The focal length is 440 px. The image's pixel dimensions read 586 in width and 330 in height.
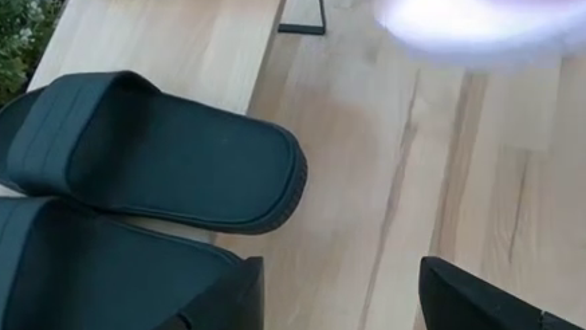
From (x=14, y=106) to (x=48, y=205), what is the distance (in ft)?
0.374

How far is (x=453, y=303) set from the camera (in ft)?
0.273

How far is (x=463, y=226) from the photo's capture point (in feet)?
1.330

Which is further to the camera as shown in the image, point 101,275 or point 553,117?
point 553,117

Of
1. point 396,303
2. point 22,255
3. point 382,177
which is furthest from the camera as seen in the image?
point 382,177

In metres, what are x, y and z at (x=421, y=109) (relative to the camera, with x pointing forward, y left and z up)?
(0.459, -0.136, 0.058)

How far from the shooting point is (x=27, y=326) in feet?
0.790

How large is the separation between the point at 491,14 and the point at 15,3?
409mm

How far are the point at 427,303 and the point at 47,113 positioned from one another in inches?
10.90

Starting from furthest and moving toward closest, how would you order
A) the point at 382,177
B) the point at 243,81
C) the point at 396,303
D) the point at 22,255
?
1. the point at 382,177
2. the point at 396,303
3. the point at 243,81
4. the point at 22,255

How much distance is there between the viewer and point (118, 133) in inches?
11.43

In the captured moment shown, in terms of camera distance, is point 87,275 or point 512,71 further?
point 512,71

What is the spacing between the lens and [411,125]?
455mm

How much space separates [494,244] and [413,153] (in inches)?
4.61

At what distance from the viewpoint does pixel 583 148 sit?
41.4 cm

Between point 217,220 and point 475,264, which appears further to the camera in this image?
point 475,264

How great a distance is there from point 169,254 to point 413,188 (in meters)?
0.258

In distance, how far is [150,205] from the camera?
275 millimetres

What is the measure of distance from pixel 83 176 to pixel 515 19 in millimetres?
248

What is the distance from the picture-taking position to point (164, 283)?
0.254 m

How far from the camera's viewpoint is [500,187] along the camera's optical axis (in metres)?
0.413

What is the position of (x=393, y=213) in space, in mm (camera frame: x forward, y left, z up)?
(422, -99, -48)

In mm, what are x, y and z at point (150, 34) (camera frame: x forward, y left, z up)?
(364, 116, 106)
